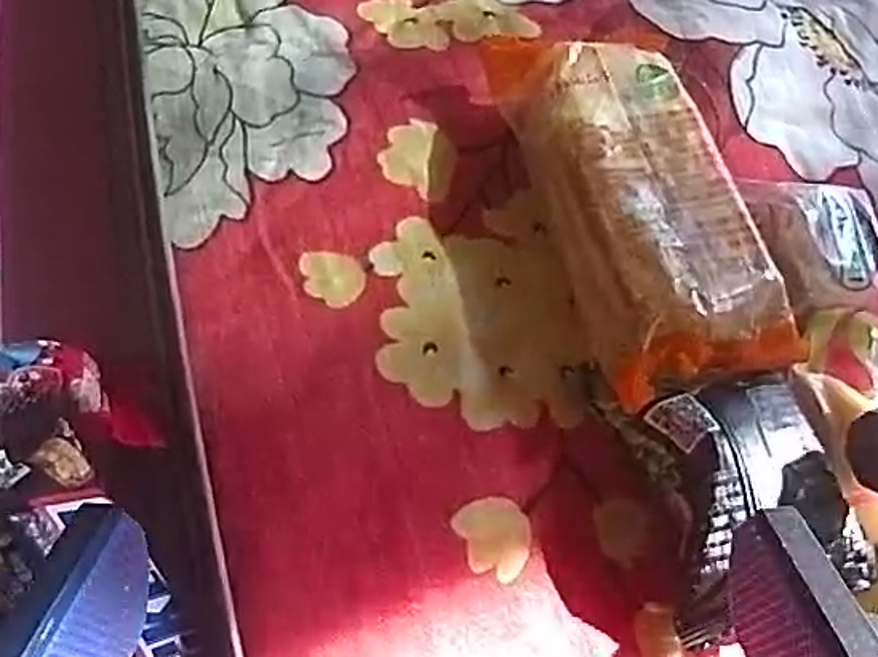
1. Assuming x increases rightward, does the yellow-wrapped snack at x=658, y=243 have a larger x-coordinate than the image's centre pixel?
yes
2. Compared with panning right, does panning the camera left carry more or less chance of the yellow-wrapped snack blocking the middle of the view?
less
